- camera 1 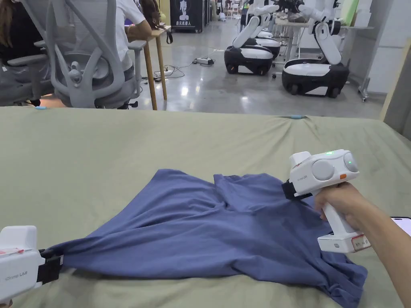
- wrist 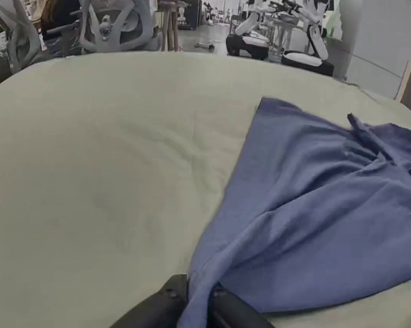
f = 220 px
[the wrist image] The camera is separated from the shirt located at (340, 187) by 21.6 centimeters.
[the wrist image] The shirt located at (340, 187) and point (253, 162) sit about 10.7 centimeters from each other.
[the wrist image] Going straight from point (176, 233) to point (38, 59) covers 162.2 centimeters.
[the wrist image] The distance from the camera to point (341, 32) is 259.4 centimeters.
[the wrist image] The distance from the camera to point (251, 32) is 347.9 centimeters.
